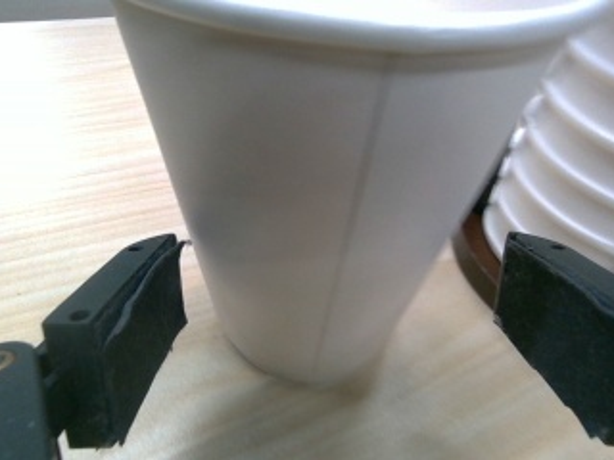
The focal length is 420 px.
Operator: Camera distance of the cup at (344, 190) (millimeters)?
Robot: 72 mm
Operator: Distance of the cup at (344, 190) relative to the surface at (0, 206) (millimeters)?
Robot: 173 mm
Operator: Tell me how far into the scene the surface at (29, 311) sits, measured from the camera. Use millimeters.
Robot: 140 mm
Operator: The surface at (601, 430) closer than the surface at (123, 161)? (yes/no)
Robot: yes
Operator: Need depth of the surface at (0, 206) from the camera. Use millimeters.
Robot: 176 mm
